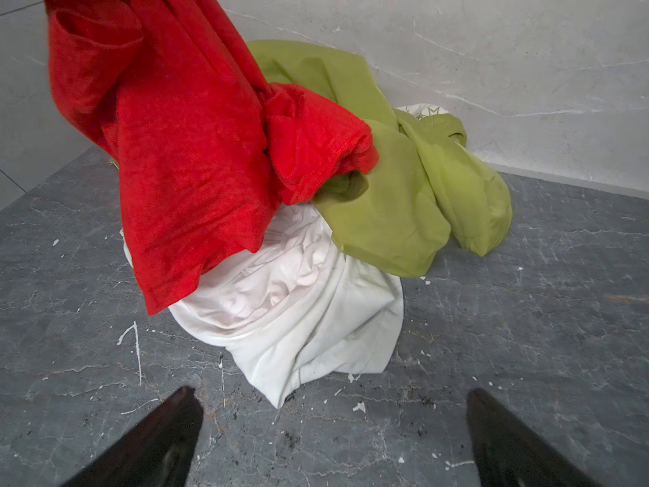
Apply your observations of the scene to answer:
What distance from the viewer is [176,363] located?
10.91 inches

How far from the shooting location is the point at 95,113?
0.470 feet

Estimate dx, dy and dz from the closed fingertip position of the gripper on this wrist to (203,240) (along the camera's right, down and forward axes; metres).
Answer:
(-0.088, -0.052, 0.104)

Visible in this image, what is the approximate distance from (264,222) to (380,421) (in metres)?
0.184

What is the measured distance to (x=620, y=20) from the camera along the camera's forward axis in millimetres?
275

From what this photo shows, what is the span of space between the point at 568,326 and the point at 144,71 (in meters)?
0.388

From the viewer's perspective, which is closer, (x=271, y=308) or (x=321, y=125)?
(x=321, y=125)

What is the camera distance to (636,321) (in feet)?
0.843

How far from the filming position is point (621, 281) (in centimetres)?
28.2

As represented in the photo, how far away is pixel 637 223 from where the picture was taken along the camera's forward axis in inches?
12.68

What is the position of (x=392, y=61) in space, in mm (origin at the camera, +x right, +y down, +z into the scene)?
(99, -246, 389)

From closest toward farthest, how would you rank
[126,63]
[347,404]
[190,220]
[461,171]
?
[126,63] < [190,220] < [347,404] < [461,171]

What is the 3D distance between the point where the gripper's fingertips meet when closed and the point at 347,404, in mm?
170

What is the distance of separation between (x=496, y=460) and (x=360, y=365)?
0.592 ft

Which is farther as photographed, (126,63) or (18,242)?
(18,242)

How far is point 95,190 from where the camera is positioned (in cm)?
45.2

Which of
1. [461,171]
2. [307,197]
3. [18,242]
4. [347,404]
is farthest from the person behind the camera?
[18,242]

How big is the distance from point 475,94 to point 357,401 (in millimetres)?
397

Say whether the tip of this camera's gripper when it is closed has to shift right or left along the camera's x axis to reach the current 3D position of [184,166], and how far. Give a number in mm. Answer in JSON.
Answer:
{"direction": "left", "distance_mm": 88}

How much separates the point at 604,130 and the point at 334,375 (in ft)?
1.464

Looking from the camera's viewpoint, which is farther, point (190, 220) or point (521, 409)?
point (521, 409)

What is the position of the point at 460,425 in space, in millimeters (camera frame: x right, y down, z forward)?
(114, 142, 224)

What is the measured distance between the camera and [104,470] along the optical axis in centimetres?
6.2

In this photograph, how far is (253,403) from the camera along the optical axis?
24.9 centimetres

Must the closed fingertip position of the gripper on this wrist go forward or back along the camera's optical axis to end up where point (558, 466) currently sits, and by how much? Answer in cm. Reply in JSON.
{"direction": "back", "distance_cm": 3.6}

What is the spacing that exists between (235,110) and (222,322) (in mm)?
173

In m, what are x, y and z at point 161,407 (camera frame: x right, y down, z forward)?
(-0.048, 0.046, 0.083)
